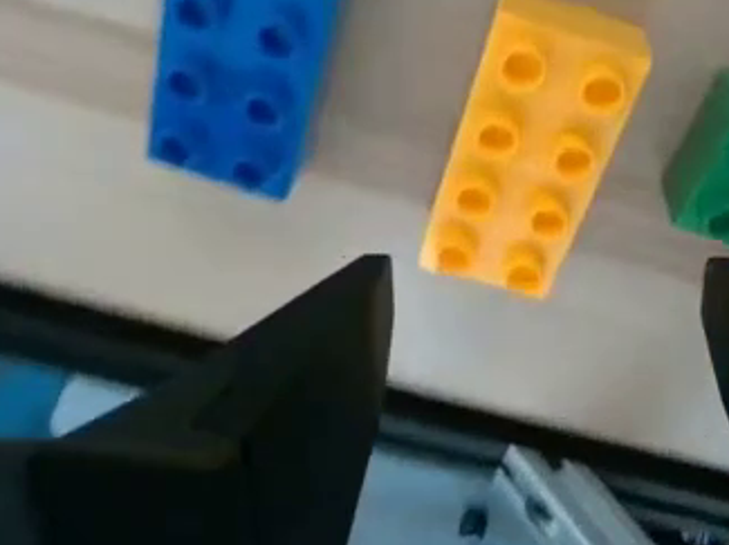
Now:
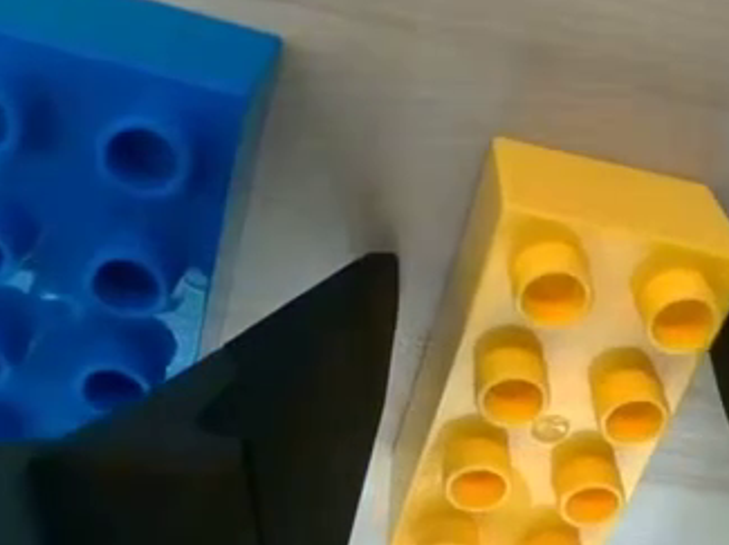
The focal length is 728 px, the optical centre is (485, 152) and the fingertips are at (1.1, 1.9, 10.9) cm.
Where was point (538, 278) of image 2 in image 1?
[510, 56]
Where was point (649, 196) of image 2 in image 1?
[599, 24]
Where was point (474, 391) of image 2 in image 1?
[469, 137]
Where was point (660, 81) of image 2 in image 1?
out of view
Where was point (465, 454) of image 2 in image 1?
[466, 176]
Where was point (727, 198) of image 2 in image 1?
[655, 35]
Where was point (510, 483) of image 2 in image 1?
[492, 200]
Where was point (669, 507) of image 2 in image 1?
[593, 272]
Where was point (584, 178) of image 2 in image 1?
[557, 10]
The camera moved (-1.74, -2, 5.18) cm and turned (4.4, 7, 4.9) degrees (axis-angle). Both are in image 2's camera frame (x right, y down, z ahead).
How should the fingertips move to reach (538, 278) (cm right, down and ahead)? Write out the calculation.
Match in image 1: (510, 56)
Lens distortion: small
Corrected for the turn = (510, 56) rotated by (-4.4, -7, -4.9) degrees = (415, 114)
Disparity in y = 114 - 278 = -164 px
Pixels from centre = 114 - 152 = -38 px
Depth = (focal length * move down - pixels from centre * move ahead) / disparity = (728 * (-2) - (-38) * 5.18) / (-164) = (-1456 - (-196.84)) / (-164) = -1259.16 / (-164) = 7.7 cm
Right of the camera = (x - centre x) * depth / focal length = (538 - 485) * 7.7 / 728 = 0.6 cm
Down from the camera = (y - centre y) * depth / focal length = (278 - 152) * 7.7 / 728 = 1.3 cm
Offset = (right, down, depth) - fingertips = (0.6, 1.3, 7.7) - (1.1, 1.9, 10.9) = (-0.5, -0.6, -3.2) cm
Between the fingers? maybe
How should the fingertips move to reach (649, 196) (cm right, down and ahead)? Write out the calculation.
Match in image 1: (599, 24)
Lens distortion: small
Corrected for the turn = (599, 24) rotated by (-4.4, -7, -4.9) degrees = (500, 77)
Disparity in x = 500 - 649 = -149 px
Pixels from centre = 500 - 485 = 15 px
Depth = (focal length * move right - pixels from centre * move ahead) / disparity = (728 * (-1.74) - 15 * 5.18) / (-149) = (-1266.72 - 77.7) / (-149) = -1344.42 / (-149) = 9.0 cm
Right of the camera = (x - centre x) * depth / focal length = (649 - 485) * 9.0 / 728 = 2.0 cm
Down from the camera = (y - centre y) * depth / focal length = (196 - 152) * 9.0 / 728 = 0.5 cm
Offset = (right, down, depth) - fingertips = (2.0, 0.5, 9.0) - (1.1, 1.9, 10.9) = (0.9, -1.4, -1.9) cm
Between the fingers? no
